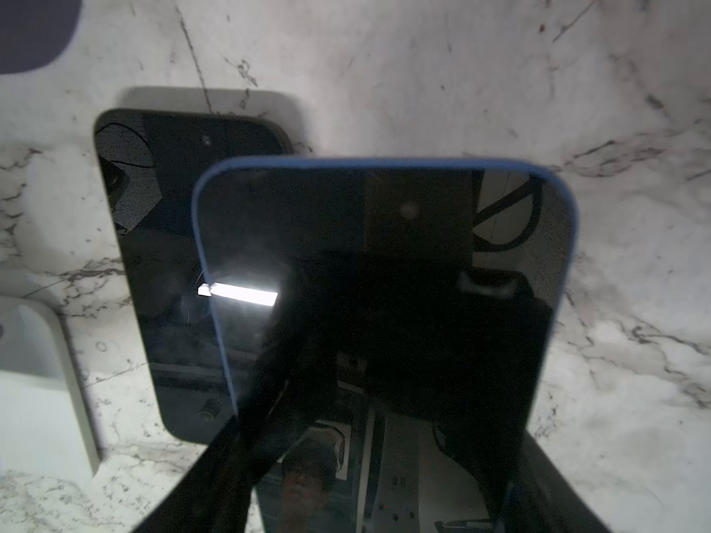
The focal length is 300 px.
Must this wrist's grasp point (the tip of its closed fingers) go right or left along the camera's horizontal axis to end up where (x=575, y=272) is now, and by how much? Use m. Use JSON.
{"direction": "right", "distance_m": 0.081}

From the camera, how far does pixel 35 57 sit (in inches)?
4.18

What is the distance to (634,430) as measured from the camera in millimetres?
131

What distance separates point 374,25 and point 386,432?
4.27 inches

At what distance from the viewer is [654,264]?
0.345 ft

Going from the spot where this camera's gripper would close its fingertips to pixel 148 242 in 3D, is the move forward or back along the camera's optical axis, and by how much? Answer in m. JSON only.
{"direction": "forward", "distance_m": 0.020}

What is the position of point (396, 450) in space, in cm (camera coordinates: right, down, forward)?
(1.0, 4.1, 7.3)

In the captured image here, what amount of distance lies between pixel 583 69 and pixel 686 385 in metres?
0.126

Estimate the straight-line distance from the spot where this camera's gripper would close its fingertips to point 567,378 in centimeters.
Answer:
9.4

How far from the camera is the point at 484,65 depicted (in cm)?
9.0

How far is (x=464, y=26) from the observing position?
0.286 ft

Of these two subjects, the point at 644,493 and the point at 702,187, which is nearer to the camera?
the point at 702,187

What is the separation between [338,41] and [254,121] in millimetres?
36

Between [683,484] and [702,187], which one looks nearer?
[702,187]

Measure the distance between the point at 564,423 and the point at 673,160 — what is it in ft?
0.353

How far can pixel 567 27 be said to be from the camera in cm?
8.4

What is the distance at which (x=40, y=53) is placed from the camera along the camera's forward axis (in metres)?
0.105

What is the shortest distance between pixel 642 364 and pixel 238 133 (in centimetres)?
17.5

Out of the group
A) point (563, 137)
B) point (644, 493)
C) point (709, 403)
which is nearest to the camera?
point (563, 137)

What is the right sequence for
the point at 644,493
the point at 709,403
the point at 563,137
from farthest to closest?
the point at 644,493, the point at 709,403, the point at 563,137

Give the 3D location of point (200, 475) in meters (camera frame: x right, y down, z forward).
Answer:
(-0.032, 0.040, 0.064)

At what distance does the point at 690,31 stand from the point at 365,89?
0.311ft

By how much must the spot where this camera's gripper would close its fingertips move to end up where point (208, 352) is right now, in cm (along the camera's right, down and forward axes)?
(-6.5, -1.2, 3.7)

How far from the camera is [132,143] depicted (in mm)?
103

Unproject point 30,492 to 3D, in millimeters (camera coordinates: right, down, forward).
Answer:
(-212, 138, 206)

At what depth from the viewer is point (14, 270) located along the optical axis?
141 mm

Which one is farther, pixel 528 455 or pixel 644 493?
pixel 644 493
